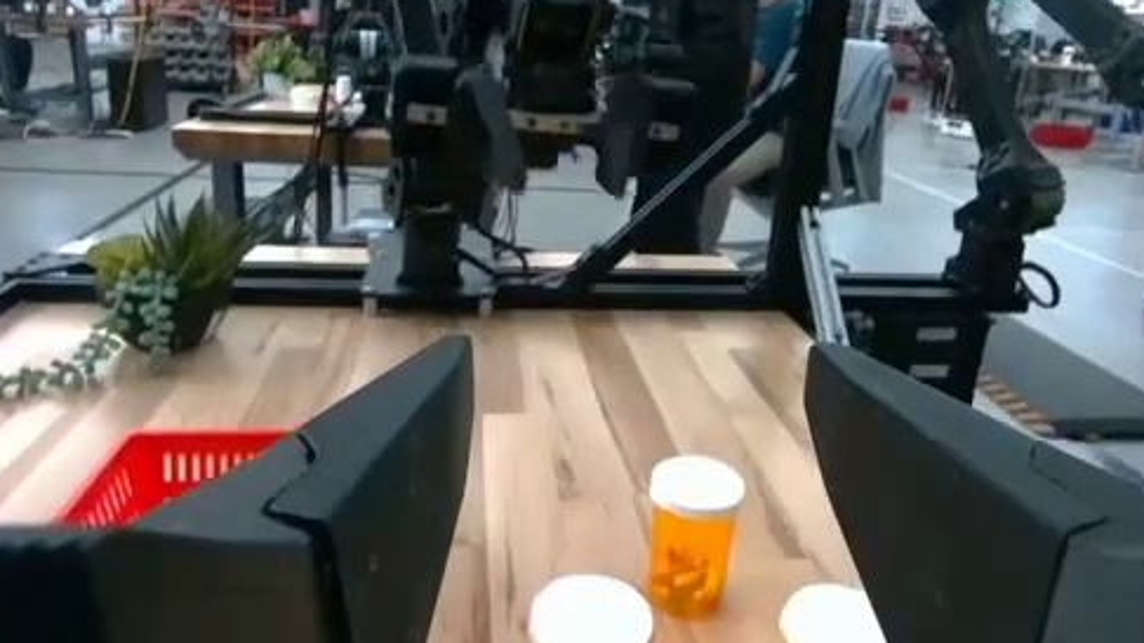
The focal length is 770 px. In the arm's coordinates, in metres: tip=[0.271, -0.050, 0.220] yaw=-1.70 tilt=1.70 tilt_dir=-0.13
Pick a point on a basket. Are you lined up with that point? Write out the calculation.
Basket: pixel (165, 462)
Spot straight below the gripper: below the picture
Offset right in the picture ≈ -0.217 m
Offset up in the picture ≈ 0.255 m
Picture right, in the arm's axes = (cos(yaw), sin(yaw)) = (cos(-1.70), sin(-1.70)) = (-0.129, -0.992)
Picture up, in the arm's axes = (-sin(yaw), cos(yaw)) = (0.992, -0.129)
Move = offset right × picture right + offset up × picture up = -0.217 × (-0.129, -0.992) + 0.255 × (0.992, -0.129) = (0.281, 0.182) m
New position = tip + move = (0.271, -0.050) + (0.281, 0.182) = (0.552, 0.132) m
Distance to move = √(0.281² + 0.182²) = 0.335 m
Lined up (within 0.02 m)? 0.335 ≥ 0.02, so no
